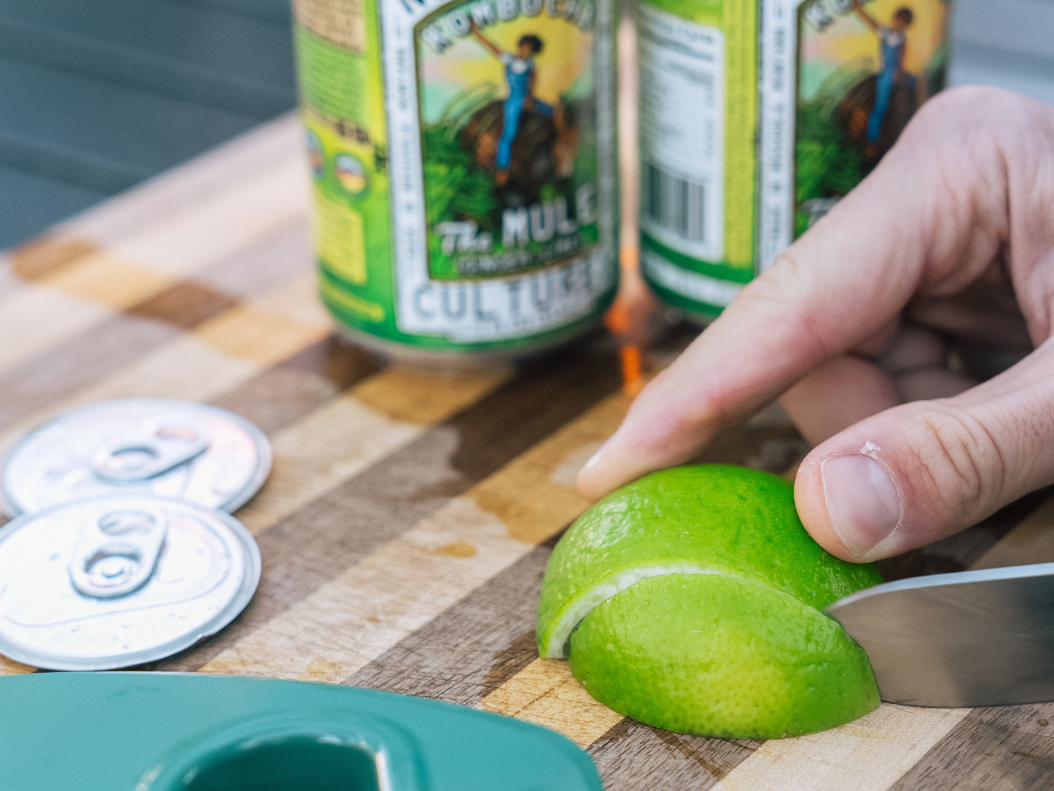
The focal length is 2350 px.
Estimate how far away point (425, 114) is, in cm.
42.2
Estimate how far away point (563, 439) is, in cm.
43.8
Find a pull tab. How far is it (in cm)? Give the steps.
Location: (150, 450)
Edge pixels: (93, 468), (206, 432)
Apparent size = √((206 − 93)² + (468 − 432)²) = 119 px
Actual size ≈ 2.2 cm
Distance = focal length × actual size / apparent size = 2350 × 2.2 / 119 = 43.4 cm
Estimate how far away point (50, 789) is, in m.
0.340
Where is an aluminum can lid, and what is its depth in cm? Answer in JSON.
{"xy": [108, 580], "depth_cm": 39.3}
